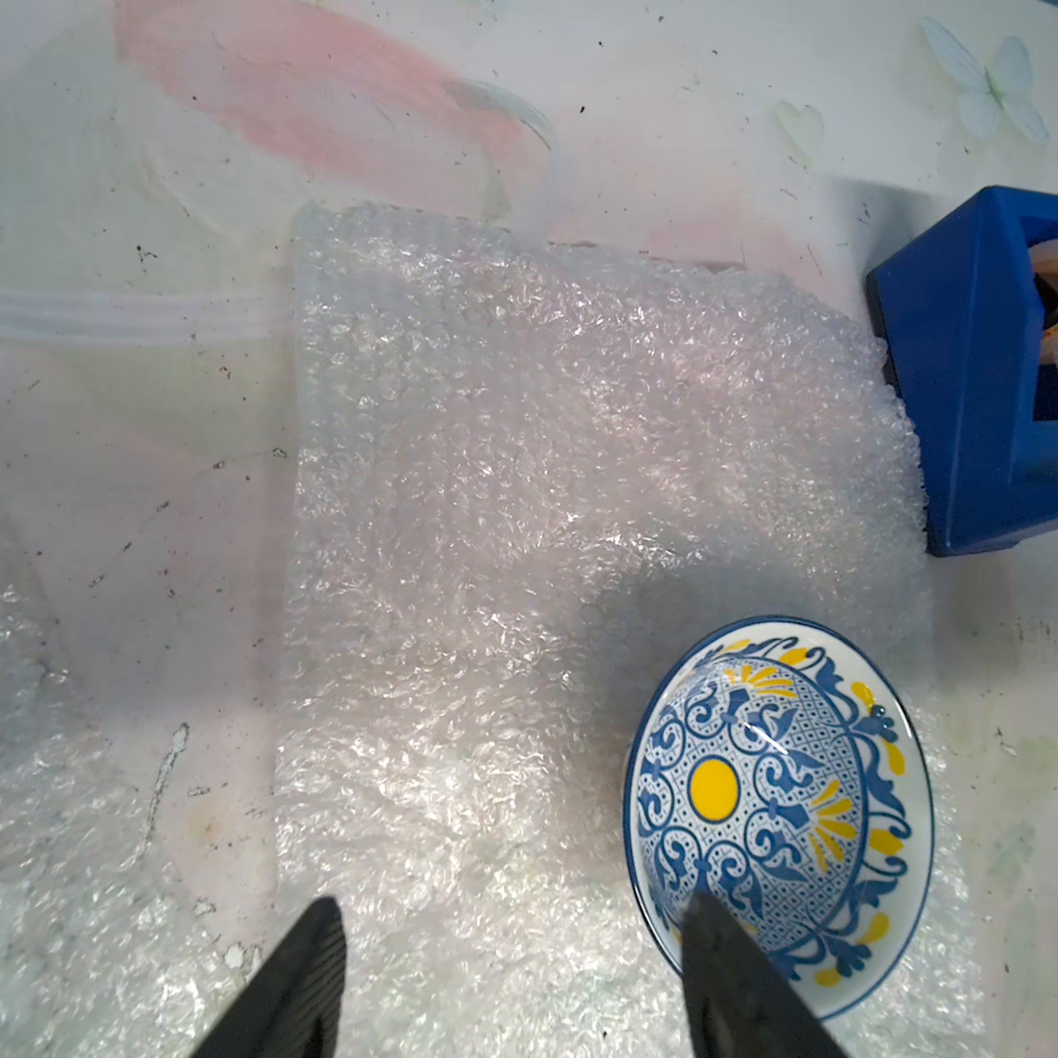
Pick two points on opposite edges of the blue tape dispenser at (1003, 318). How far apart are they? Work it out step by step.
Real size ≈ 14.8 cm
Edge pixels: (973, 197), (1056, 529)
Size in the image = √((1056 − 973)² + (529 − 197)²) = 342 px
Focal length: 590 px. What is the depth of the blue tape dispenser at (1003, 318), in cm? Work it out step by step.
Depth = focal length × real size ÷ size in the image = 590 × 14.8 ÷ 342 = 25.5 cm
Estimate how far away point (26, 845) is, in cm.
17.4
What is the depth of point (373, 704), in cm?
21.0
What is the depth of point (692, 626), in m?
0.255
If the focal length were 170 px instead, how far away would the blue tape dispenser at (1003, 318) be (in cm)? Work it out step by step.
Depth = focal length × real size ÷ size in the image = 170 × 14.8 ÷ 342 = 7.4 cm
